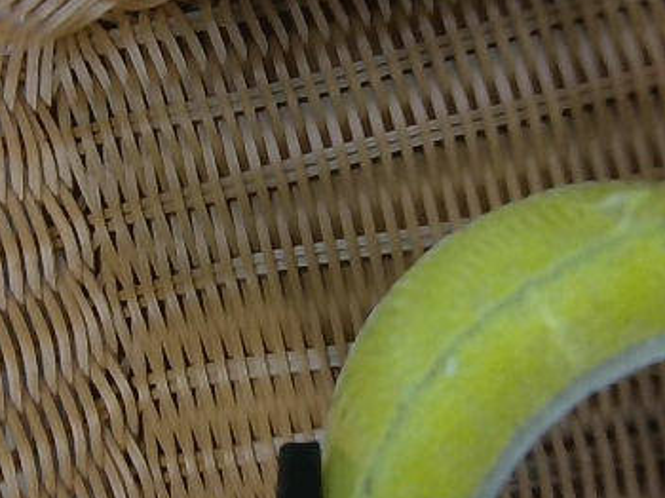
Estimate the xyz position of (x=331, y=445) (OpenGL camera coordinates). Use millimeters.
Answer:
(0, -32, -147)

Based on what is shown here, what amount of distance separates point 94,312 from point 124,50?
0.074 metres

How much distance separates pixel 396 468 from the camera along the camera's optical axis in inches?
4.92

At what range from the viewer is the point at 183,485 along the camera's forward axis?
260 mm

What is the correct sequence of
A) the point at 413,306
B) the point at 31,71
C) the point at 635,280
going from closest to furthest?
the point at 635,280
the point at 413,306
the point at 31,71

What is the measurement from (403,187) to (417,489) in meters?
0.134

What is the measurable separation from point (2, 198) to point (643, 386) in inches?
7.20

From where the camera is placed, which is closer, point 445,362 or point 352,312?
point 445,362

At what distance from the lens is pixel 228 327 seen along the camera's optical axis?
254 millimetres

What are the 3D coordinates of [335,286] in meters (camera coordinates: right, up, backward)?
(0.001, -0.010, -0.252)

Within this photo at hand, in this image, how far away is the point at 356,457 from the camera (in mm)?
133

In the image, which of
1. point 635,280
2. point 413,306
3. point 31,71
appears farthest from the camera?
point 31,71

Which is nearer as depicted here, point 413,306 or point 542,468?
point 413,306

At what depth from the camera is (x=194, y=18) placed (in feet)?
0.795

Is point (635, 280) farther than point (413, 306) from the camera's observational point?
No

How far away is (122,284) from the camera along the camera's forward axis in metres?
0.252

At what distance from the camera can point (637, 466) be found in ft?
0.837

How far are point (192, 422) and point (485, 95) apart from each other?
0.410 feet

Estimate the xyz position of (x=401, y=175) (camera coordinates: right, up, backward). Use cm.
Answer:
(1.9, 2.1, -24.7)

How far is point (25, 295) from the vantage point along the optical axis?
0.763ft

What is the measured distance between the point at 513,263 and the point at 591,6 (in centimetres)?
13.8

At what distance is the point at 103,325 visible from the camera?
250 mm

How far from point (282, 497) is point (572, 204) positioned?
0.065 m
